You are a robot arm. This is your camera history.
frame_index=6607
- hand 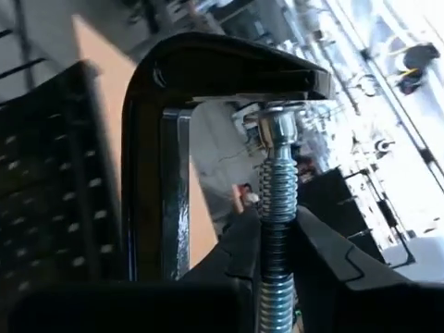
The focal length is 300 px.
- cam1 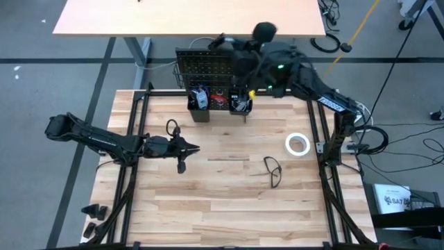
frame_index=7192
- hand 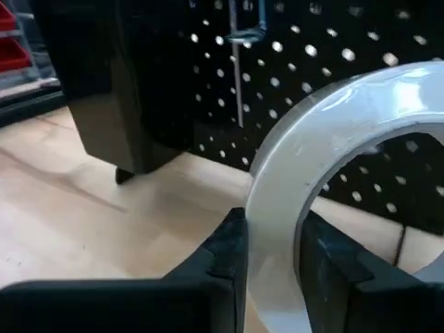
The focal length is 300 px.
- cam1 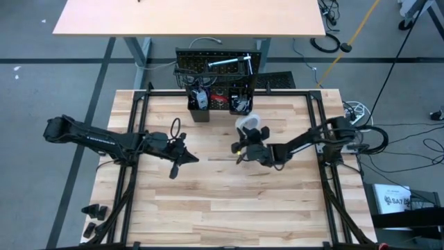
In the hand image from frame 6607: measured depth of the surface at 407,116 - 327.8 cm
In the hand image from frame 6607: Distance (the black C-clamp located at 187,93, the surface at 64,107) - 21.6 cm
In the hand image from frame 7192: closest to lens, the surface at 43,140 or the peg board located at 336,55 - The peg board located at 336,55
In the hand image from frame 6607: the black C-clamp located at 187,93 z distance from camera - 10.3 cm
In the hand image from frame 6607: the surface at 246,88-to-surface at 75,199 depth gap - 14.5 cm
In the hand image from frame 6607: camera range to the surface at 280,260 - 8.8 cm
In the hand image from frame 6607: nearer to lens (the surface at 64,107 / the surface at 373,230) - The surface at 64,107
